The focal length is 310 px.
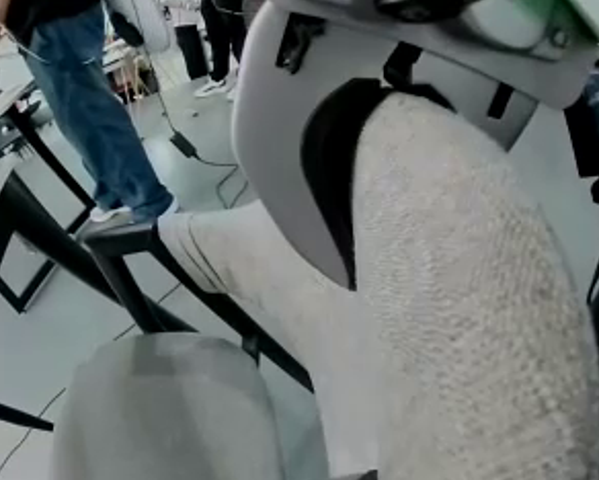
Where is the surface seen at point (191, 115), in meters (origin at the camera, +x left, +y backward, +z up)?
(0.832, -2.469, 0.938)

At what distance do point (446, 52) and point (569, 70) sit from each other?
0.044m

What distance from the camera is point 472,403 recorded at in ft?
0.155

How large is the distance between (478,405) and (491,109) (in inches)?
3.81

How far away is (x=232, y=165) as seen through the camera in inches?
69.98

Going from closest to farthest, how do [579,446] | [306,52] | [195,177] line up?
[579,446]
[306,52]
[195,177]

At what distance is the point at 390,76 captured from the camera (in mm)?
89

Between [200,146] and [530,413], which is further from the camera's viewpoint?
[200,146]

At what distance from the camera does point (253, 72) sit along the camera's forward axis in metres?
0.088

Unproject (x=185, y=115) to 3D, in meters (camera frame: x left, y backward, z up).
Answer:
(0.894, -2.509, 0.956)

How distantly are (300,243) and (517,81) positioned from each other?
3.76 inches

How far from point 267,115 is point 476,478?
0.105m

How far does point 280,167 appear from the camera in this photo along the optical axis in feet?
0.345

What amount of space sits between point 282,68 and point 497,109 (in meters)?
0.070

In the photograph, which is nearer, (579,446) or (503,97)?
(579,446)

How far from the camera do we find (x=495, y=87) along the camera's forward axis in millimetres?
85

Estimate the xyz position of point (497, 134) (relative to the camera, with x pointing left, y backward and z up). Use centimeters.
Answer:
(-6.6, -9.6, 4.2)

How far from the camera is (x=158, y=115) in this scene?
8.969 feet

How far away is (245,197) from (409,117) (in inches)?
57.73

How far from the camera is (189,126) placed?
7.666 feet

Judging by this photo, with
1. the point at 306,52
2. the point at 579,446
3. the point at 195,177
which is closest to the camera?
the point at 579,446

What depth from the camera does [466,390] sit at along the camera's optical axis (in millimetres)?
49
